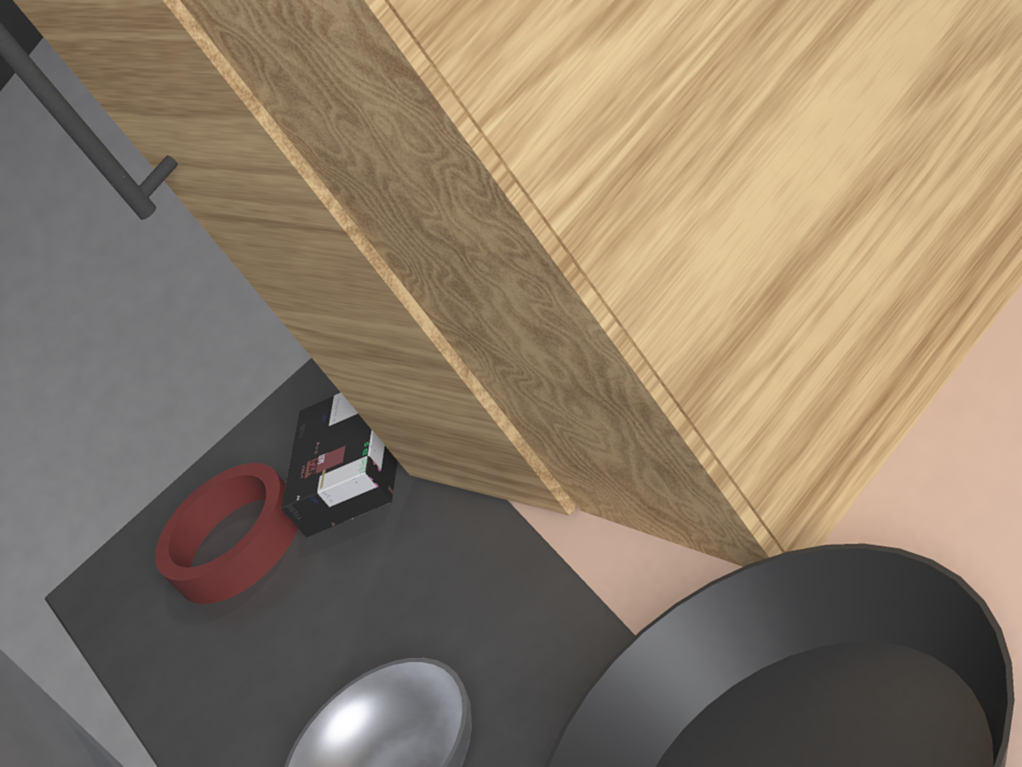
Input: Find the depth of the box near (335,468). A rough figure will do.
Output: 55 in
Input: Tell me the distance from the viewpoint to the spot at pixel (369,135). A rough figure will do.
Output: 41 in
Input: Depth to the spot at pixel (199,109), please. A rough figure will do.
Output: 45 in
Input: Need depth of the spot at pixel (190,38) from the camera. A rough figure will do.
Output: 43 in
Input: Which sits in front relative to the camera, the spot at pixel (488,464) or the spot at pixel (141,496)?
Output: the spot at pixel (488,464)
Input: So is the spot at pixel (434,283) further from the camera than 20 in, would you say?
Output: yes
Input: What's the camera's distance to the spot at pixel (1012,373)? A rough figure will do.
Output: 46 in
